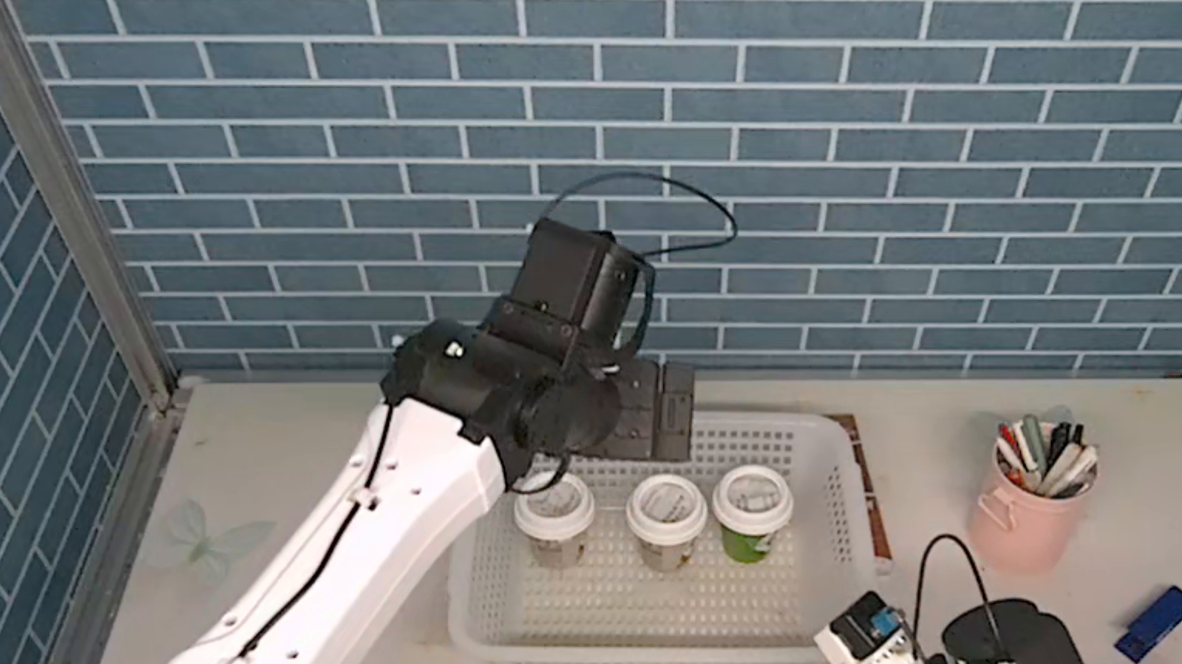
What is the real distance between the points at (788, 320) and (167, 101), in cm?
63.5
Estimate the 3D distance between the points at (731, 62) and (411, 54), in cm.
27.5
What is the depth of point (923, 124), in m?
1.03
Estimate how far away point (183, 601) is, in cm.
105.2
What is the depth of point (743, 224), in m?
1.10
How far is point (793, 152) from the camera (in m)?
1.05
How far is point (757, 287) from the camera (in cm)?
117.6
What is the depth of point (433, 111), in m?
1.02
